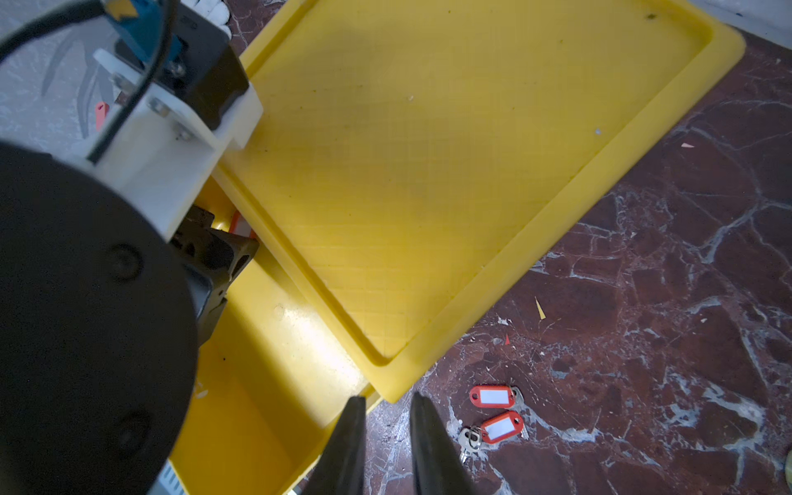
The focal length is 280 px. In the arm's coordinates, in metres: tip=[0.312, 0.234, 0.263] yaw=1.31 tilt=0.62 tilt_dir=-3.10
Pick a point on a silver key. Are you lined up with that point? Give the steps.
Silver key: at (468, 439)
Where the gripper would land if lowered vertically: (401, 380)
Offset right in the image: about 0.041 m
Offset up in the image: about -0.124 m
Image right, in the arm's axes = (cos(yaw), sin(yaw)) = (cos(1.31), sin(1.31)) = (0.258, 0.966)
Image up, in the arm's axes = (-sin(yaw), cos(yaw)) = (-0.966, 0.258)
Move = offset right * image right + offset up * image up = 0.041 * (0.258, 0.966) + (-0.124) * (-0.966, 0.258) = (0.130, 0.008) m
Goal = tip + move = (0.312, 0.234) + (0.130, 0.008) = (0.442, 0.242) m
Distance to move = sqrt(0.130^2 + 0.008^2) = 0.130 m
Lined up (within 0.02 m)? 0.130 >= 0.02, so no
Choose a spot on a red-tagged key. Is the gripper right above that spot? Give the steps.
Red-tagged key: at (504, 425)
Where the gripper would land if lowered vertically: (401, 380)
Offset right in the image: about 0.081 m
Offset up in the image: about -0.106 m
Image right, in the arm's axes = (cos(yaw), sin(yaw)) = (cos(1.31), sin(1.31)) = (0.258, 0.966)
Image up, in the arm's axes = (-sin(yaw), cos(yaw)) = (-0.966, 0.258)
Move = offset right * image right + offset up * image up = 0.081 * (0.258, 0.966) + (-0.106) * (-0.966, 0.258) = (0.123, 0.051) m
Goal = tip + move = (0.312, 0.234) + (0.123, 0.051) = (0.435, 0.285) m
Distance to move = sqrt(0.123^2 + 0.051^2) = 0.133 m
Lined up (within 0.02 m)? 0.133 >= 0.02, so no
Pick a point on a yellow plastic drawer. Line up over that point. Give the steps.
Yellow plastic drawer: at (455, 122)
Where the gripper would land if lowered vertically: (401, 380)
Offset right in the image: about 0.025 m
Offset up in the image: about 0.111 m
Image right, in the arm's axes = (cos(yaw), sin(yaw)) = (cos(1.31), sin(1.31)) = (0.258, 0.966)
Image up, in the arm's axes = (-sin(yaw), cos(yaw)) = (-0.966, 0.258)
Move = offset right * image right + offset up * image up = 0.025 * (0.258, 0.966) + 0.111 * (-0.966, 0.258) = (-0.101, 0.053) m
Goal = tip + move = (0.312, 0.234) + (-0.101, 0.053) = (0.211, 0.287) m
Distance to move = sqrt((-0.101)^2 + 0.053^2) = 0.114 m
Lined up to begin with (within 0.02 m)? 0.114 >= 0.02, so no
